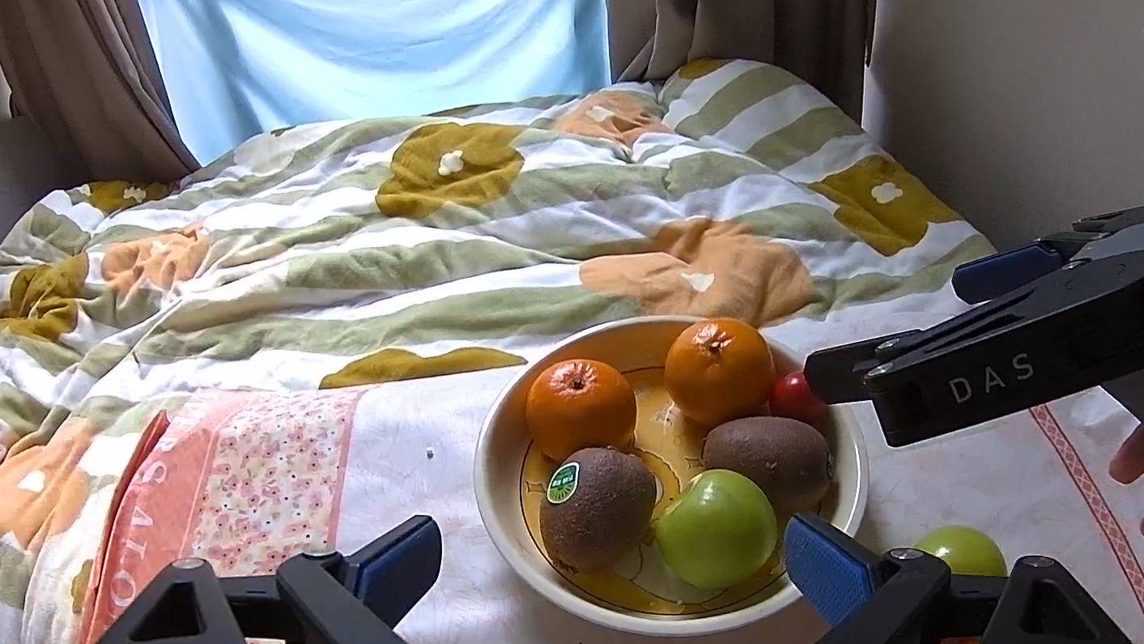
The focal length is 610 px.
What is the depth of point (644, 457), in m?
0.33
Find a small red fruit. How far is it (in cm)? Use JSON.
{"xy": [790, 395], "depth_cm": 31.1}
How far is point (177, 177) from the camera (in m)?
1.19
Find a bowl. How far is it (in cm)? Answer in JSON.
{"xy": [642, 596], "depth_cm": 27.4}
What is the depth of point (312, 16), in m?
1.14
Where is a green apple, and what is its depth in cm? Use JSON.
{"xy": [718, 534], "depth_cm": 24.8}
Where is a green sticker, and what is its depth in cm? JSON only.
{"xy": [561, 487], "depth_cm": 27.6}
